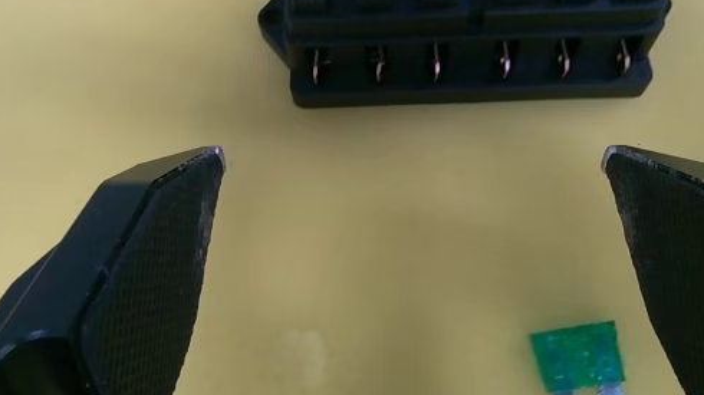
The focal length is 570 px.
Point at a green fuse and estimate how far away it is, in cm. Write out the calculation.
Position in the image: (578, 358)
Endpoints: (543, 381), (623, 367)
Span in the image = √((623 − 543)² + (381 − 367)²) = 81 px
Real span ≈ 1.7 cm
Depth = focal length × real span / span in the image = 570 × 1.7 / 81 = 12.0 cm
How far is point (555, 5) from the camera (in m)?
0.134
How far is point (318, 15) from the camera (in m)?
0.135
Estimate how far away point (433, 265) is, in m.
0.135
